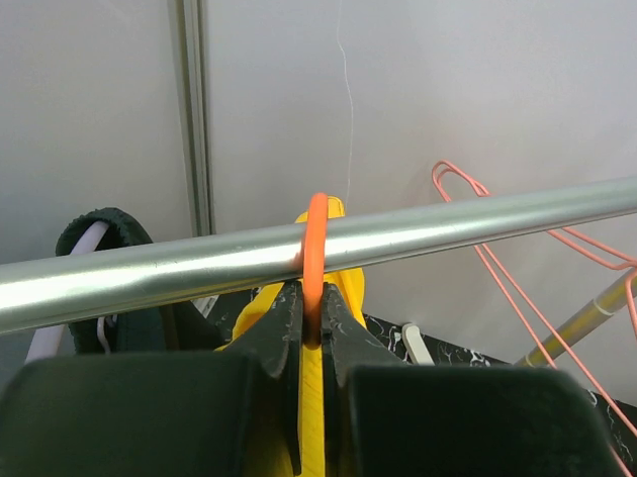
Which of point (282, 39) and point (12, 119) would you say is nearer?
point (12, 119)

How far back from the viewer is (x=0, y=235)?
44.2cm

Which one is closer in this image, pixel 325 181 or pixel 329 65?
pixel 329 65

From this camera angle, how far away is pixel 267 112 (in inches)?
20.69

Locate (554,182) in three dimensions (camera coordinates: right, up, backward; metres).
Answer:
(0.287, 0.068, -0.474)

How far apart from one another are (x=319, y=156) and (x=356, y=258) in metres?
0.418

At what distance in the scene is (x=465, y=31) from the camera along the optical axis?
15.50 inches

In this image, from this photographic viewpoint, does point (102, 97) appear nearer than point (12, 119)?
No

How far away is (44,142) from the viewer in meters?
0.415

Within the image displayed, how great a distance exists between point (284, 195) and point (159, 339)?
1.235 feet

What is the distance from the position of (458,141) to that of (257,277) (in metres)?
0.410

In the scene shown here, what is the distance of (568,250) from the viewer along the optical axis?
1.761ft

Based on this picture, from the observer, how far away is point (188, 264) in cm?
12.9

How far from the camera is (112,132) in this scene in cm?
46.1

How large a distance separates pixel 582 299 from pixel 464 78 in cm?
40.0

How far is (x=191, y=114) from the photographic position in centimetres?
53.7

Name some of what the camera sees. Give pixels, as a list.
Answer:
- orange hanger hook (316,237)

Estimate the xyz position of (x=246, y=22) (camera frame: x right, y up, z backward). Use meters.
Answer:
(-0.082, 0.246, -0.448)
